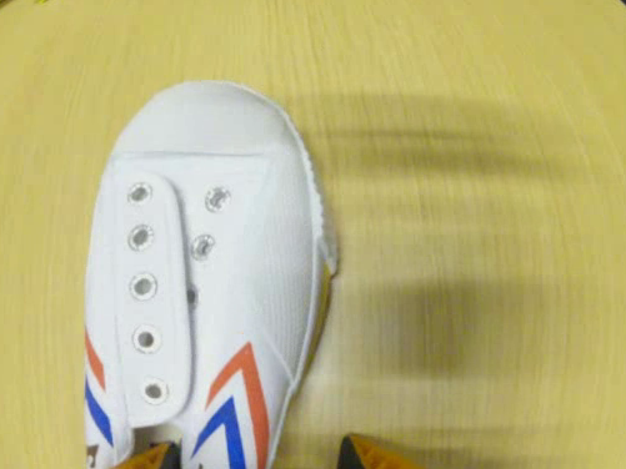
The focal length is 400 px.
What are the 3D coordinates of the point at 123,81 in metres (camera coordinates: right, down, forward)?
(-0.113, -0.116, 0.216)

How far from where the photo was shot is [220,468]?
0.360 ft

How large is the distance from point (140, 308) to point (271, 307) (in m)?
0.046

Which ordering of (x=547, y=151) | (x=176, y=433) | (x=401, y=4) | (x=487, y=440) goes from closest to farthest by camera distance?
1. (x=176, y=433)
2. (x=487, y=440)
3. (x=547, y=151)
4. (x=401, y=4)

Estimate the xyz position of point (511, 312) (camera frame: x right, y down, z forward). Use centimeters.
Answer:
(9.2, 3.7, 16.5)

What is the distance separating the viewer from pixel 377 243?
6.95 inches

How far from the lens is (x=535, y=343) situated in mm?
160

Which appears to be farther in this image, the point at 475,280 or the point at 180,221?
the point at 475,280

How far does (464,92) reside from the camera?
20.2 cm

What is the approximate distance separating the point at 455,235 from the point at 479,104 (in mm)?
91

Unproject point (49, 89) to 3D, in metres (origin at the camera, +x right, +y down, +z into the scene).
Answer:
(-0.178, -0.129, 0.223)

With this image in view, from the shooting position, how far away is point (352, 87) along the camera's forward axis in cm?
20.4

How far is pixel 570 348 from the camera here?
6.22 inches

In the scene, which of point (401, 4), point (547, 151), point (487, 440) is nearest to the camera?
point (487, 440)

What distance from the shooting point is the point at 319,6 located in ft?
0.749

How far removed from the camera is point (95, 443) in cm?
11.2

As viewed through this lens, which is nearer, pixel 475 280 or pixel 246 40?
pixel 475 280

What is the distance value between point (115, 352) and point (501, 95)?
24.2 centimetres

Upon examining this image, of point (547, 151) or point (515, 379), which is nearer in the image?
point (515, 379)

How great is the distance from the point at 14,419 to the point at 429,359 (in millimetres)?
224

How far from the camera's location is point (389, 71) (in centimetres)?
20.7

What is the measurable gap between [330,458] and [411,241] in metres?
0.115

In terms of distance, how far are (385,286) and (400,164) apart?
0.067m
